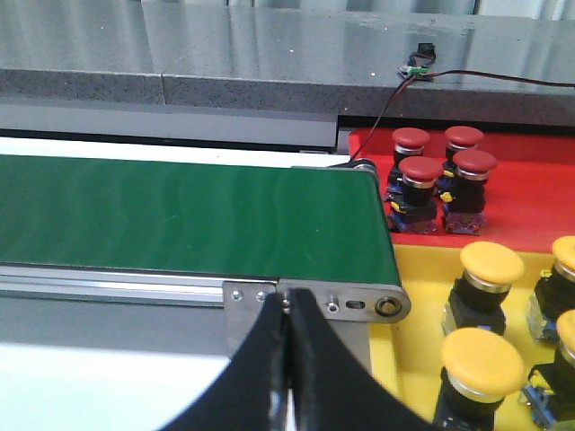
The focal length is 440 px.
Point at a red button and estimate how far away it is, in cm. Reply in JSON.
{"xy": [420, 168], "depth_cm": 38.1}
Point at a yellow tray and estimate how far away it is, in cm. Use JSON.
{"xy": [406, 358], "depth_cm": 30.5}
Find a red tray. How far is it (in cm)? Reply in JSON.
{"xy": [530, 190], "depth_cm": 50.4}
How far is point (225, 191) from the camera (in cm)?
35.9
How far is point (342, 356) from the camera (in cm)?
8.2
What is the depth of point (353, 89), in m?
0.531
